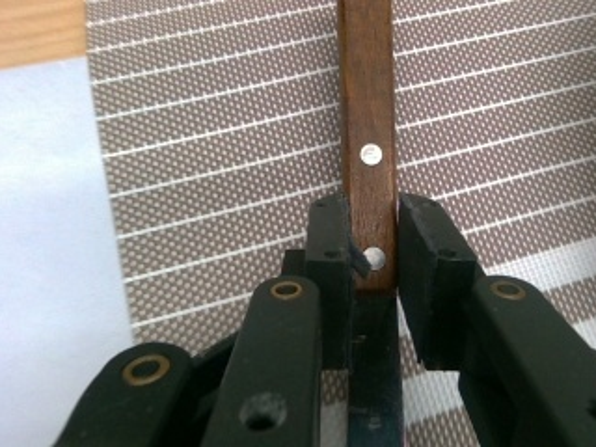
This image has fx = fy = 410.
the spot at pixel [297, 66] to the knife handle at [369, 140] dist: 0.053 m
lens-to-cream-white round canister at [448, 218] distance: No cream-white round canister in this image
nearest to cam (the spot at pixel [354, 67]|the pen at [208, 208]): No pen visible
